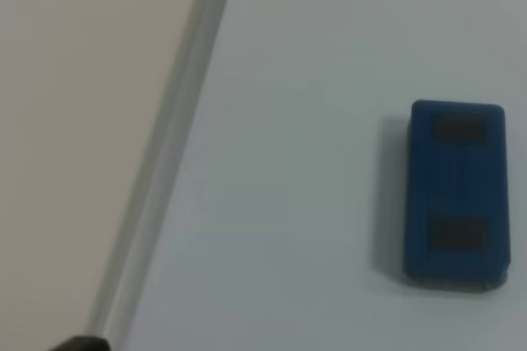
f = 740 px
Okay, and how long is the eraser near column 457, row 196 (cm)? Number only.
10.4
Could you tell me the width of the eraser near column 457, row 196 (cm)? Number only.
5.2
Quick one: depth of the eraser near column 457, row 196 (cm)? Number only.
38.0
